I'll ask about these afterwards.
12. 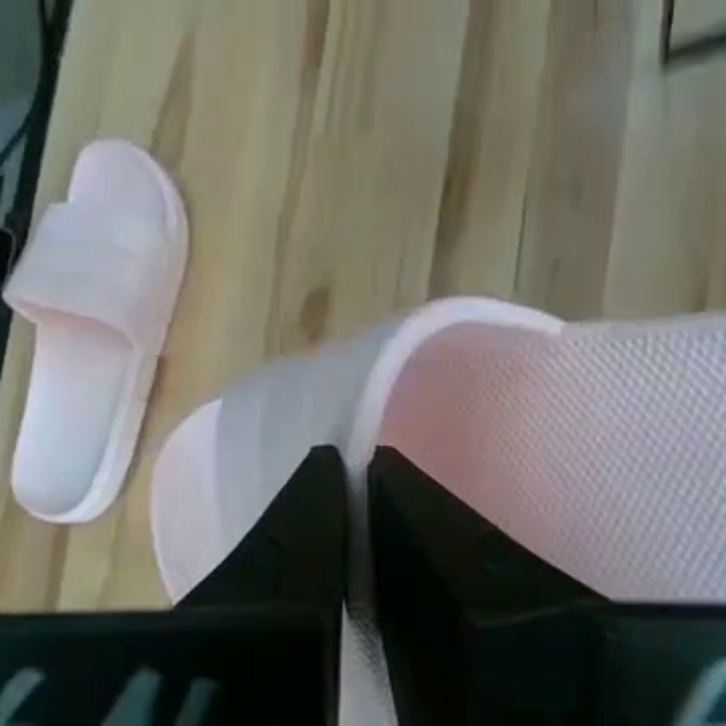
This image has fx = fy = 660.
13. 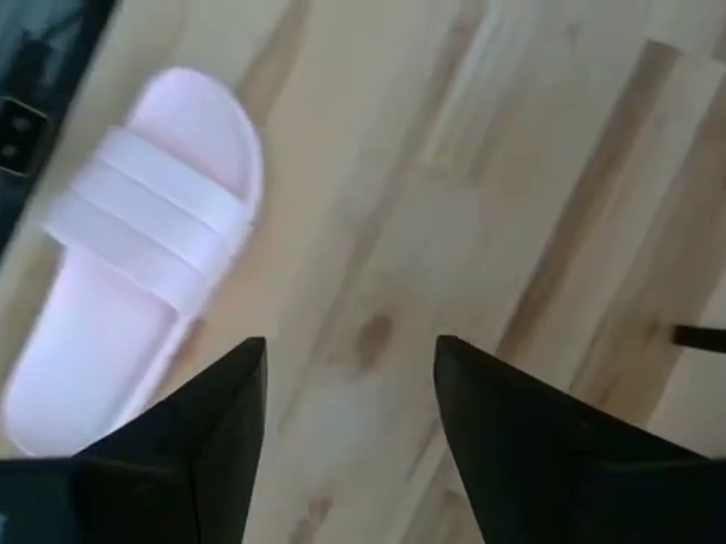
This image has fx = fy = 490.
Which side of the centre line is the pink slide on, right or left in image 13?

left

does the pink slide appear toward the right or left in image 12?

left

